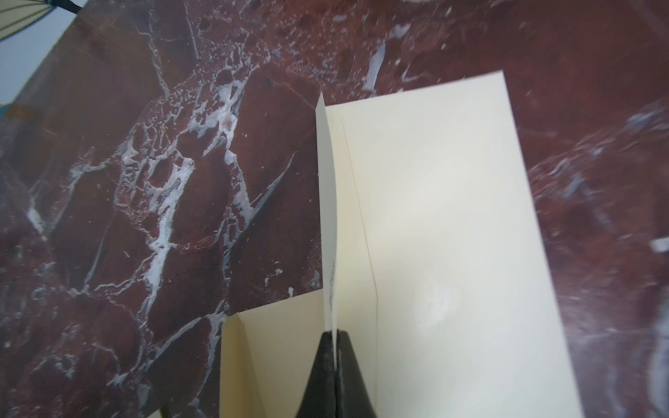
The spot at pixel (455, 200) and the spot at pixel (304, 32): how much farther off is the second one?
4.9 cm.

How far does the spot at pixel (420, 207) lie from the point of view of this shot?
13.2 cm.

What's the depth of the spot at pixel (480, 364) in this frame?
11.2 cm.

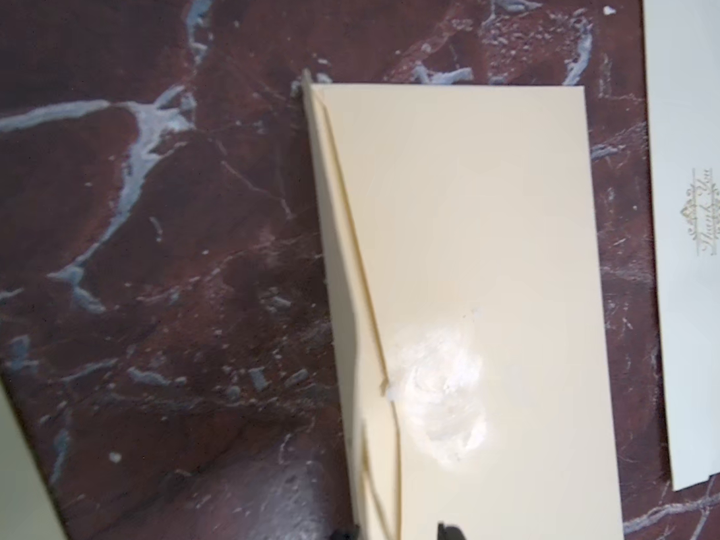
How far does the spot at pixel (166, 405) lie from the point of view of this shot?
13.6 cm.

What's the depth of the spot at pixel (418, 231) in this frame?
15.6 cm.

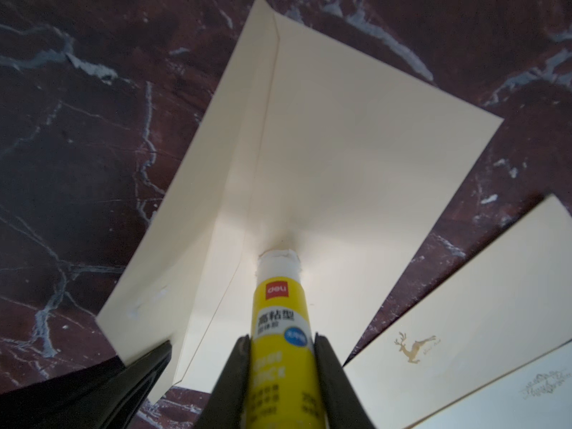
How far does the spot at pixel (323, 290) lie from the point of view of this shot?
14.7 cm.

What's the depth of the spot at pixel (341, 298) in this frame?
15.0 cm.

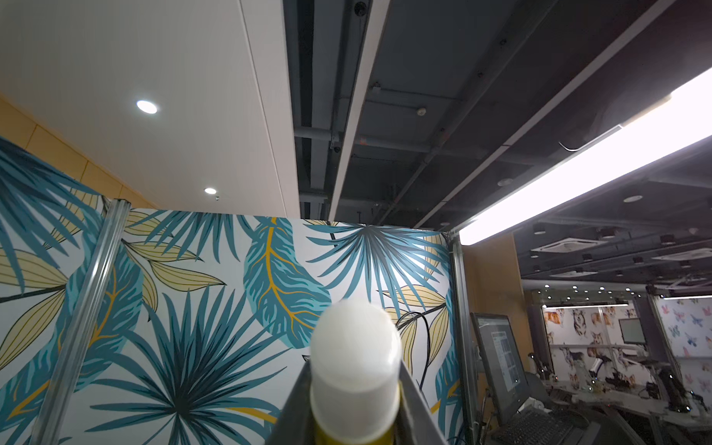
How far does the spot at pixel (196, 235) lie from the point of view of this shot?
75.3 cm.

What's the depth of the spot at pixel (216, 276) in this frame?
72.9 cm.

